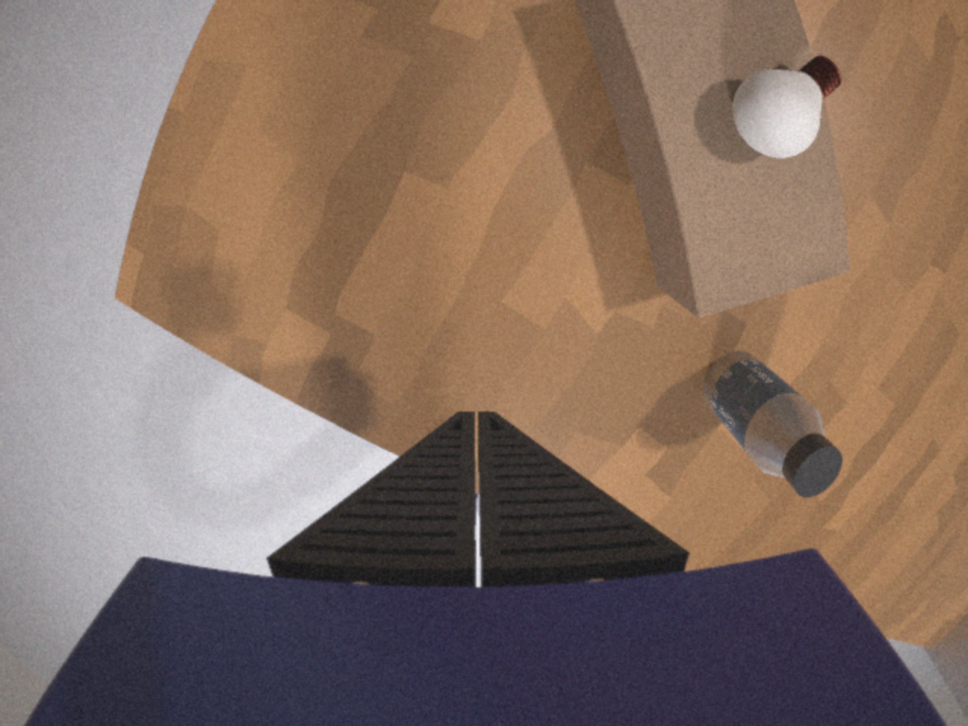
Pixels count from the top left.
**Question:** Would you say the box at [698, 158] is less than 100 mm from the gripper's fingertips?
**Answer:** No

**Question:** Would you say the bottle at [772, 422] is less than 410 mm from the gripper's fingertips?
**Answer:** Yes

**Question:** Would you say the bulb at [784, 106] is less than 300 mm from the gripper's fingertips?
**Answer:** Yes

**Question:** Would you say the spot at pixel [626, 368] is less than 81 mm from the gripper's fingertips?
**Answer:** No

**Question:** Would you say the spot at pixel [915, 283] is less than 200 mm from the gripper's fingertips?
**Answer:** No

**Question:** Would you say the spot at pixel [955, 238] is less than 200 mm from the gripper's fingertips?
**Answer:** No

